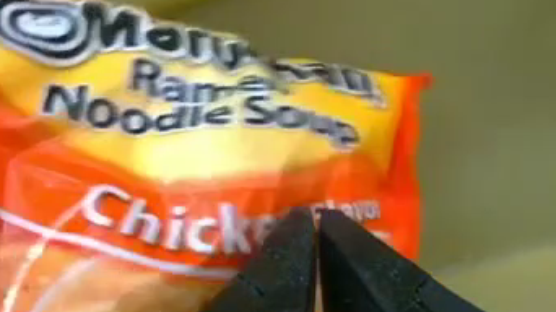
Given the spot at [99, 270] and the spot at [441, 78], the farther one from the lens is the spot at [441, 78].
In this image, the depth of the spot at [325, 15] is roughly 17.5 cm.
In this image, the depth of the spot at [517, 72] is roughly 16.9 cm.
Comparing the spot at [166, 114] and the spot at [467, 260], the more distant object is the spot at [467, 260].
